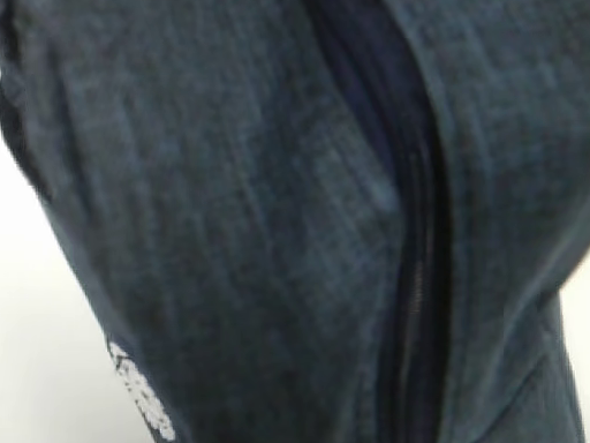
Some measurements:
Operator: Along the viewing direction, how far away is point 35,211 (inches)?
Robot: 12.5 in
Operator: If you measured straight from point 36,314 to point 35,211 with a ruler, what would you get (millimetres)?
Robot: 71 mm
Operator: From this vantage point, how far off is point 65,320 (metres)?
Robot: 0.266 m
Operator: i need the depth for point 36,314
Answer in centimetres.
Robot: 27.1 cm
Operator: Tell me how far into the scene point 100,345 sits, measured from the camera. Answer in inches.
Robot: 10.0 in
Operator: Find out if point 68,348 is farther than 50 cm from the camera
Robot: no
